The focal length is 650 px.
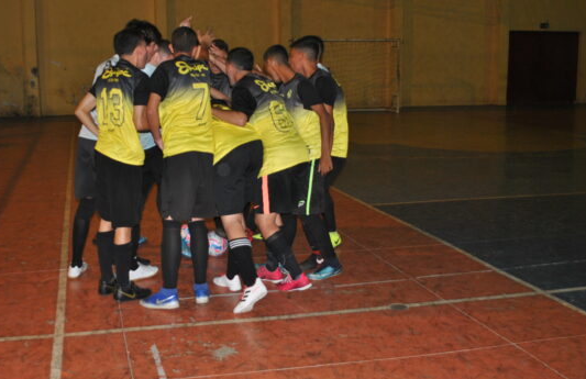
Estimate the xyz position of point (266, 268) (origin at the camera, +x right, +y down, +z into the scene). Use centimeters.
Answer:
(-21, 63, 516)

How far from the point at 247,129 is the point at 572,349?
2415 millimetres

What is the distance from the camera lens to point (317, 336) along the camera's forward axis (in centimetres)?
396

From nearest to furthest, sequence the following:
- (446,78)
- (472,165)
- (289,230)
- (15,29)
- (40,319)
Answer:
(40,319) → (289,230) → (472,165) → (15,29) → (446,78)

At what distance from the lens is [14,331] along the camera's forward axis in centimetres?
394

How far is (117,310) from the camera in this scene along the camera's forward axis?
14.3ft

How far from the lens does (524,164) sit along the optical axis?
1082 cm

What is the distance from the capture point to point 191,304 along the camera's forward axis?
447 centimetres

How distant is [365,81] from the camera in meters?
23.2

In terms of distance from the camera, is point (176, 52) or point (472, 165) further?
point (472, 165)

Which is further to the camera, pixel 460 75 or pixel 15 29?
pixel 460 75

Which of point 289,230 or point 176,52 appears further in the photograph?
point 289,230

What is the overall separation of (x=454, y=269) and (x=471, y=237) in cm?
108

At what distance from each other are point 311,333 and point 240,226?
35.3 inches

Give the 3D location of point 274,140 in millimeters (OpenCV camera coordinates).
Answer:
(-136, -356, 4643)

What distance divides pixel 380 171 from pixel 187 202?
630 centimetres

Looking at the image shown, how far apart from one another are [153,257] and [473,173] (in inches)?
232

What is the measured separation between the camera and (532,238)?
627cm

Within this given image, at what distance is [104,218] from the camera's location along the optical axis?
4332 millimetres

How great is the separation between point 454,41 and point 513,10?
258 centimetres

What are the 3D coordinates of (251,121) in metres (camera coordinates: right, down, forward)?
(-0.30, -0.49, 4.66)

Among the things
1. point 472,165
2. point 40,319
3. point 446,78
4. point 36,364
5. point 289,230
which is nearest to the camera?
point 36,364

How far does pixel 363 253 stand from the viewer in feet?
18.9
